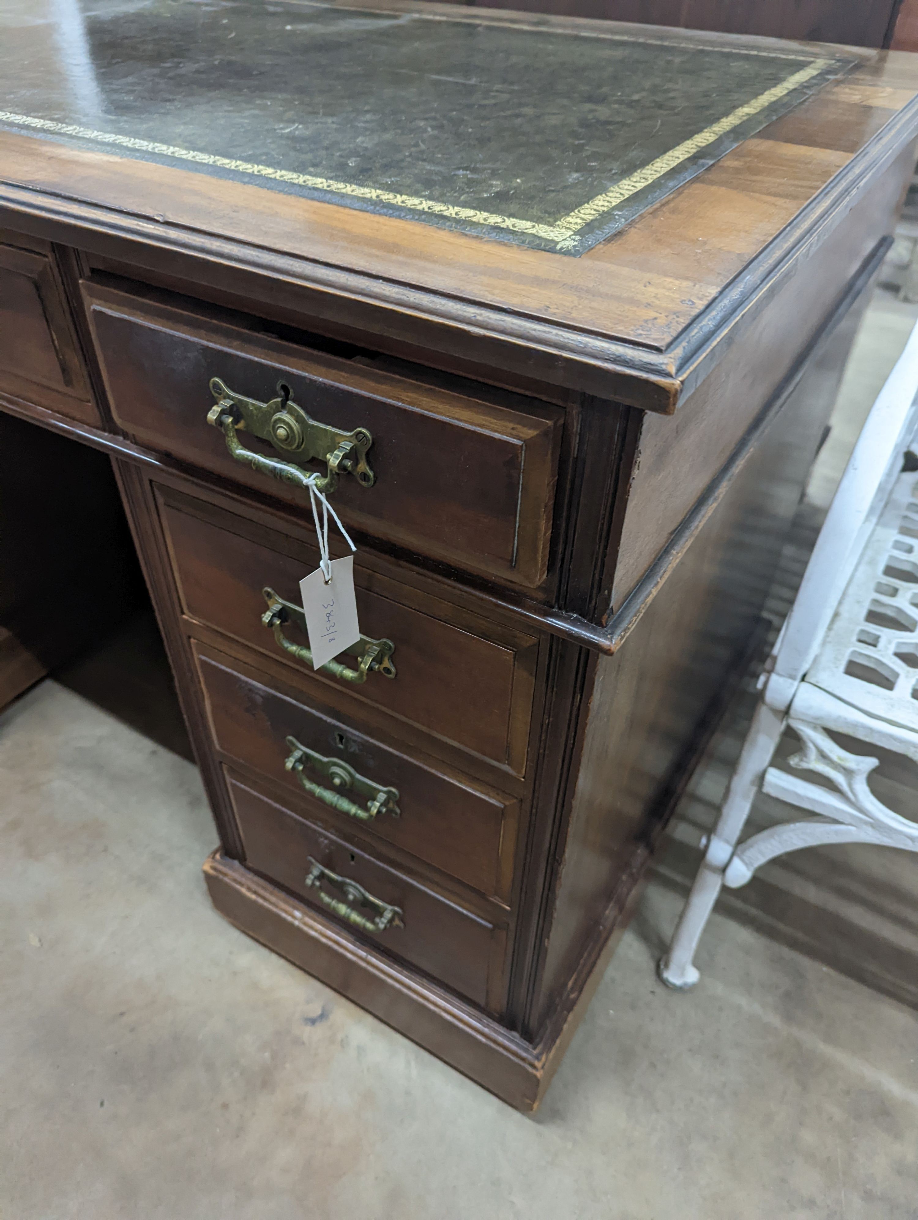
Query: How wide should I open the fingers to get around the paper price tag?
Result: approx. 0.034m
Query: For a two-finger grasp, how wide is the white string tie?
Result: approx. 0.016m
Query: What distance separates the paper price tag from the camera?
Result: approx. 0.693m
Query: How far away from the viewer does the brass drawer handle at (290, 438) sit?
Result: approx. 0.653m
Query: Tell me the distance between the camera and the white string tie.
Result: approx. 0.671m
